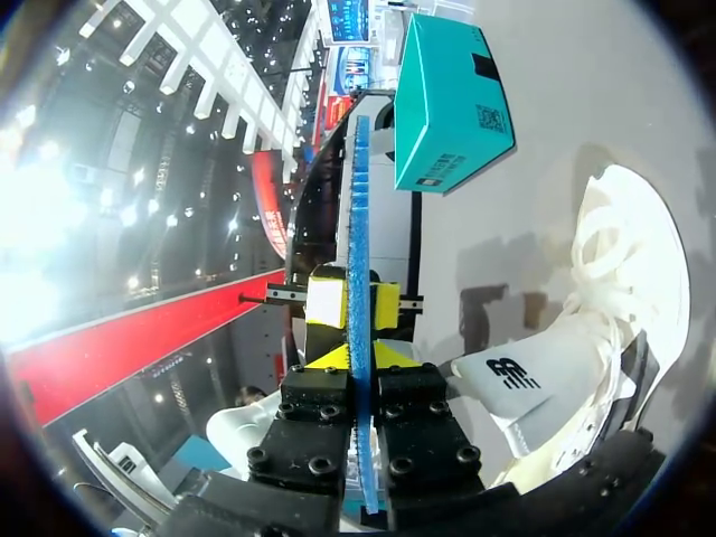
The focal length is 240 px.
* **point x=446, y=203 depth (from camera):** 24 inches
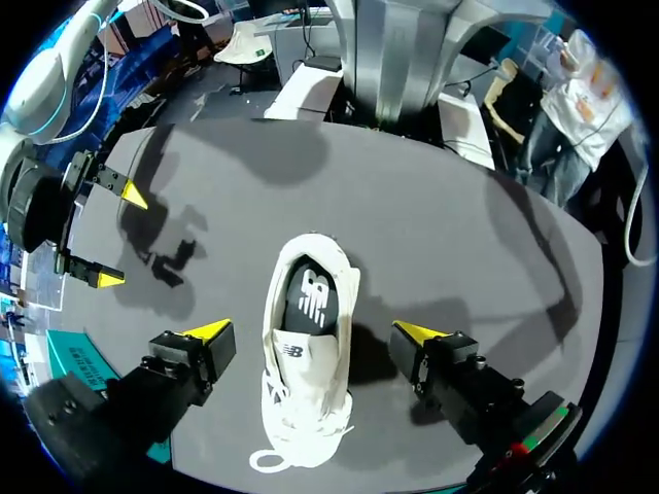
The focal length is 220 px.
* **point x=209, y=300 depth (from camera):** 11 inches
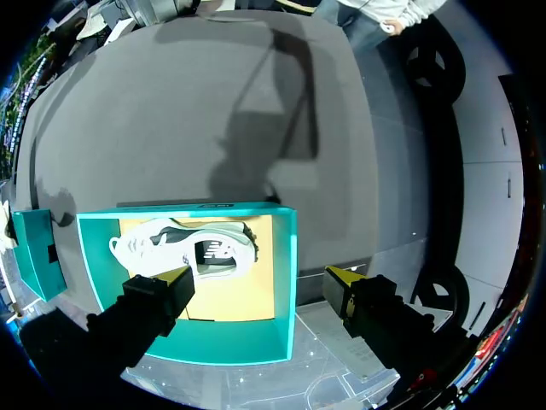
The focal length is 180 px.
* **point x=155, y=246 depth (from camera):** 10 inches
